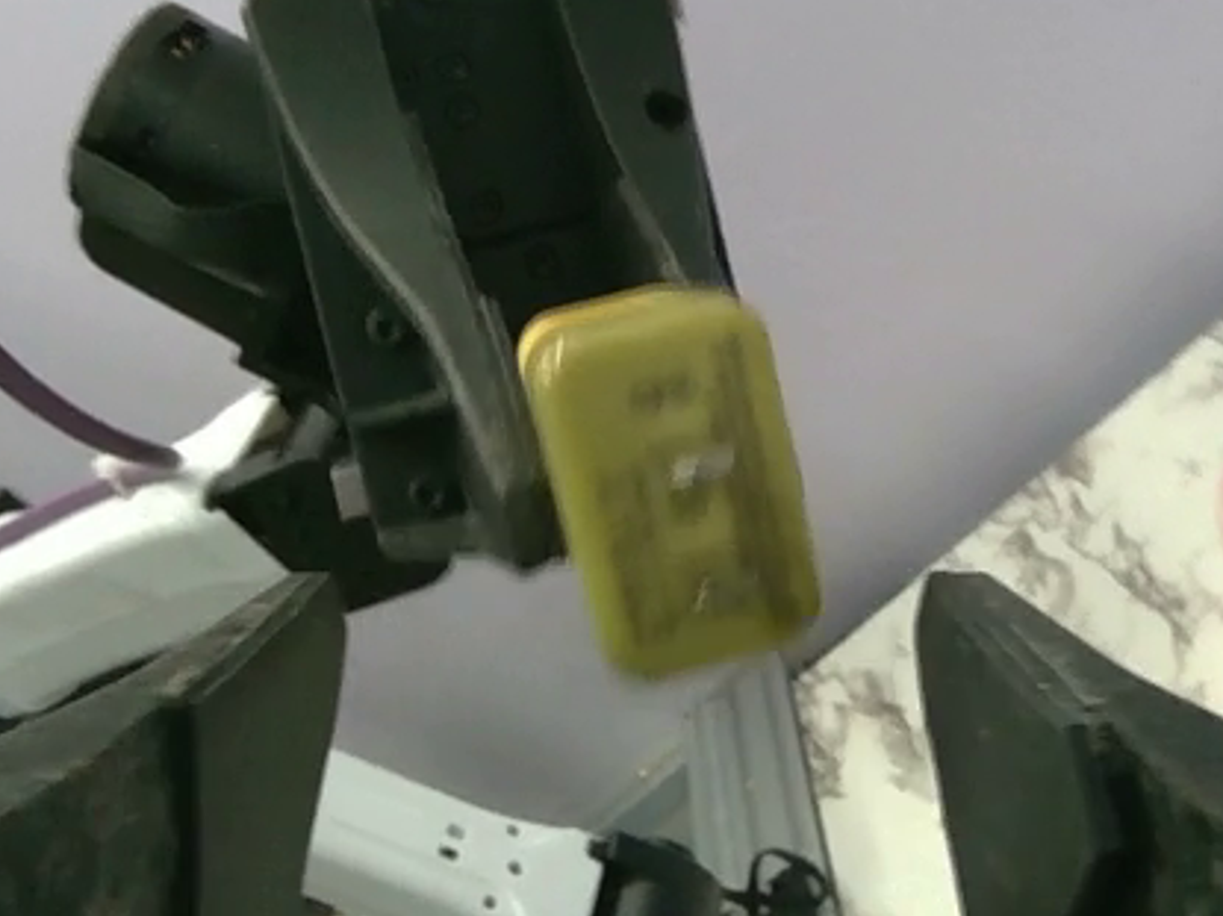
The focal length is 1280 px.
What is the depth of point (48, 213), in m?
0.682
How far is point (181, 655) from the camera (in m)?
0.114
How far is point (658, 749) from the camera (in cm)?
90.3
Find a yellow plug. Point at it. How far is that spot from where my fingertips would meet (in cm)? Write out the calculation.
Where the fingertips would meet: pixel (634, 593), depth ≈ 14.9 cm
Yellow plug: pixel (643, 360), depth ≈ 13.7 cm
Ahead = object depth − fingertip depth = 13.7 − 14.9 = -1.2 cm
Right of the fingertips ≈ 0.2 cm
Down from the fingertips ≈ -2.6 cm
Distance = √(ahead² + right² + down²) = √((-1.2)² + 0.2² + (-2.6)²) = 2.9 cm
